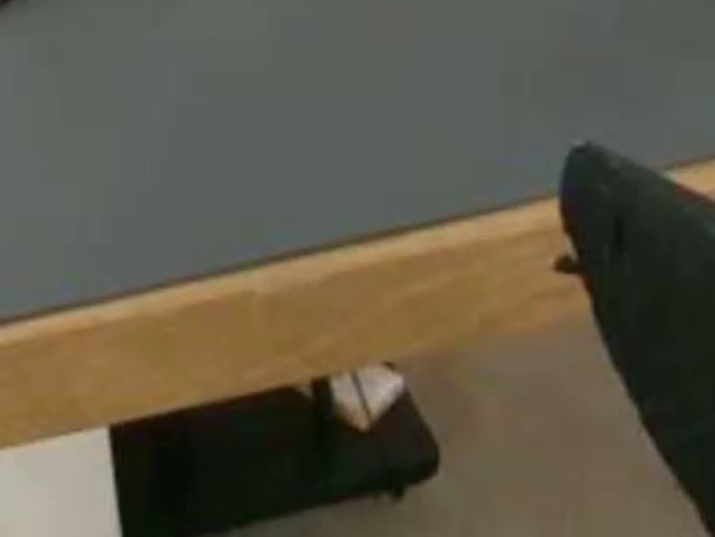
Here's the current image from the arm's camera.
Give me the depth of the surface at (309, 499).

1.292 m

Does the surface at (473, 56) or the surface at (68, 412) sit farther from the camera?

the surface at (473, 56)

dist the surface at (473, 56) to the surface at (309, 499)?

1.048 m

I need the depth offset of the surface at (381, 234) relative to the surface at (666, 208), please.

0.100 m

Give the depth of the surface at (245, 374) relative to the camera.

0.210 m

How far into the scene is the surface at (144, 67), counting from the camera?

0.290 m

